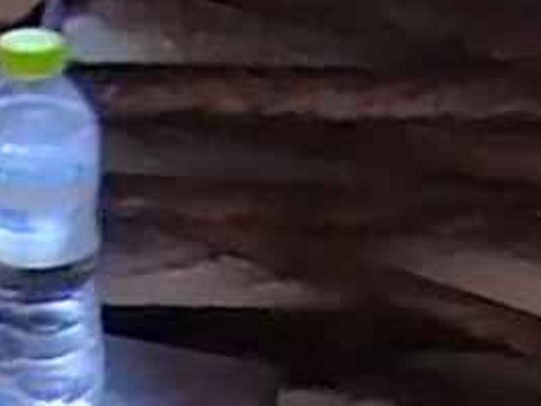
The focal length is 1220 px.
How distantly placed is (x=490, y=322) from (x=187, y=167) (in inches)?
9.53

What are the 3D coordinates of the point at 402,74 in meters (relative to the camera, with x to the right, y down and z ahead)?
(0.086, -0.083, 0.799)

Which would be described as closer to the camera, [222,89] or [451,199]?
[222,89]

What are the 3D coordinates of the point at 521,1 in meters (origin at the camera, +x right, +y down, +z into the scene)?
(0.152, -0.122, 0.744)

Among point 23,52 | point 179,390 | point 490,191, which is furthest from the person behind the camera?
point 490,191

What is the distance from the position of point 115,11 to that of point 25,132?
0.27 m

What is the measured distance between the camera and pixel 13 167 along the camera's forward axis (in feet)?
1.96

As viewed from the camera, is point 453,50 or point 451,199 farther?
point 451,199

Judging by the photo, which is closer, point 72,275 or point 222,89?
point 72,275

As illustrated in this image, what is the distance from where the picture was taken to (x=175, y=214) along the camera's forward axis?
0.85 metres

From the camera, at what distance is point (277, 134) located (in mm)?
803

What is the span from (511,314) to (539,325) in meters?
0.02

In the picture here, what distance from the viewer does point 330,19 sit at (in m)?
0.77

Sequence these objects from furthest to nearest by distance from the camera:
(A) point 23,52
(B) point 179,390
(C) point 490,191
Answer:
1. (C) point 490,191
2. (B) point 179,390
3. (A) point 23,52

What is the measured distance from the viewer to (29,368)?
659mm

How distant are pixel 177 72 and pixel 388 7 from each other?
13.1cm

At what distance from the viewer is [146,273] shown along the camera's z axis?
90.0 centimetres

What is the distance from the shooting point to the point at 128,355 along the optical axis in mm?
731

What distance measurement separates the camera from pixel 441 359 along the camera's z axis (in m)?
0.87

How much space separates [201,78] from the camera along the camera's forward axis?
73.6cm

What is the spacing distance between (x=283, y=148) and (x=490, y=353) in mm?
202

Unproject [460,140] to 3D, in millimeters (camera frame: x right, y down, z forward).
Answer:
(126, -41, 809)

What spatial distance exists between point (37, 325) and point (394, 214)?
0.980 ft
